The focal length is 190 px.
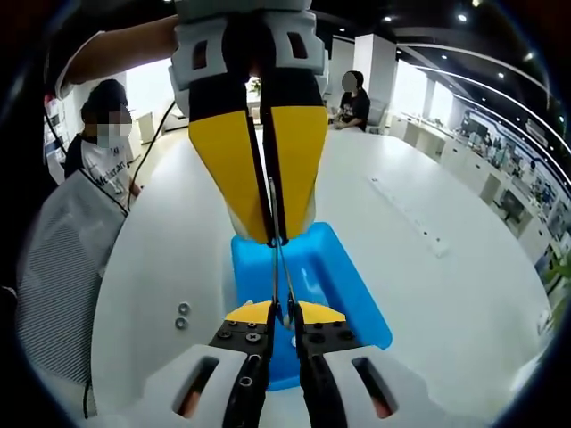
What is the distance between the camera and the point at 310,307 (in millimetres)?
95

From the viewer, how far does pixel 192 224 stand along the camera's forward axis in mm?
295

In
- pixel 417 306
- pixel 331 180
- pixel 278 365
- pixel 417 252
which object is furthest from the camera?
pixel 331 180

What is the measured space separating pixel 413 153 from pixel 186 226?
957mm

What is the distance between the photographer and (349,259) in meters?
0.191

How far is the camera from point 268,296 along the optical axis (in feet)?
0.683

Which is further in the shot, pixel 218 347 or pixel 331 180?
pixel 331 180

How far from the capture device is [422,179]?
0.500 m

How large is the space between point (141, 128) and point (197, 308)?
440.1 centimetres

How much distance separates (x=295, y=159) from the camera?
0.060m

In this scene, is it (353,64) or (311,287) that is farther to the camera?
(353,64)

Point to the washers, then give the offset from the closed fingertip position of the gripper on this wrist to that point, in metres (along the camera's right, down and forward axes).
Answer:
(183, 308), offset (-0.129, 0.047, 0.057)

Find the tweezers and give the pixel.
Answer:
(275, 268)

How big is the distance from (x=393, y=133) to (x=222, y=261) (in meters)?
3.415

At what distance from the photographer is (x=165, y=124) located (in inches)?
135.54

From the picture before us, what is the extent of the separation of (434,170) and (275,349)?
838mm

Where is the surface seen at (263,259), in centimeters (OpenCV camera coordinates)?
(-3.0, 5.3, 24.0)

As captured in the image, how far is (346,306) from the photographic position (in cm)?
19.2

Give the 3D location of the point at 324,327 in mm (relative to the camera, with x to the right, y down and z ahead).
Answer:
(17, 51, 76)
